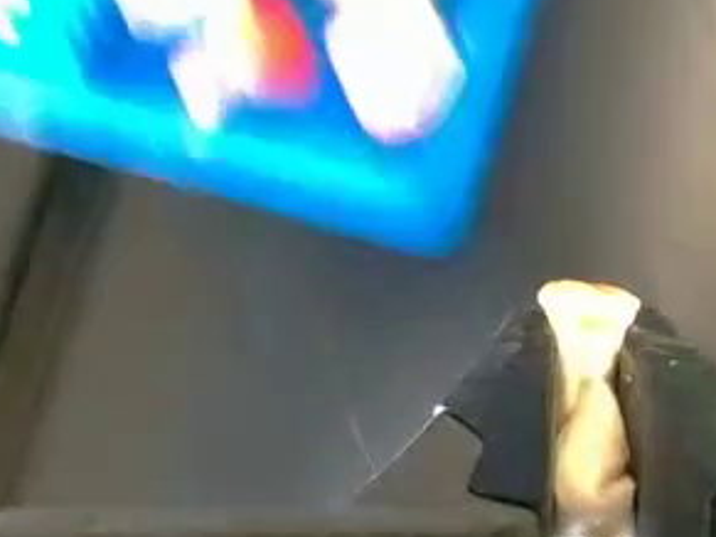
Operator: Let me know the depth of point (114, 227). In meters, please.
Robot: 0.210 meters
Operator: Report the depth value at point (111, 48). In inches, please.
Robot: 6.9 inches
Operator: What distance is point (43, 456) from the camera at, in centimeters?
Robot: 21.3 centimeters
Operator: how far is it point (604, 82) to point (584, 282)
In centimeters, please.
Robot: 4.8 centimeters
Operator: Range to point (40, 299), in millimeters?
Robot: 214 millimeters
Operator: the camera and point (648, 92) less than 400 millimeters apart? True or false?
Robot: True
